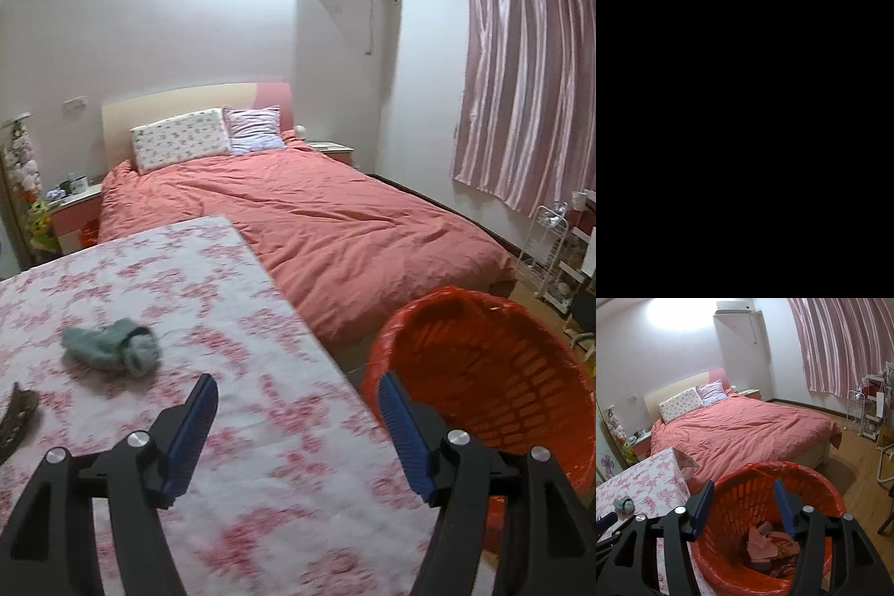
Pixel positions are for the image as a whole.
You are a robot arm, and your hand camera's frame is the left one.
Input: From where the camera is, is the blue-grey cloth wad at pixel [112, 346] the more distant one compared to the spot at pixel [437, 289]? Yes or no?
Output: no
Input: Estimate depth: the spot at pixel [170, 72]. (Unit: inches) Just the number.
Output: 61.2
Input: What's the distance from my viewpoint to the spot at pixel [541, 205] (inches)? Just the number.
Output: 56.9
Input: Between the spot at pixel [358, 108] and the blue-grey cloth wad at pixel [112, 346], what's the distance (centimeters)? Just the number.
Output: 301.4
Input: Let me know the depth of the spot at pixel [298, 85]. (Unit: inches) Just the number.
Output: 81.8
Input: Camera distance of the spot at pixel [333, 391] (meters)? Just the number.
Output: 0.210
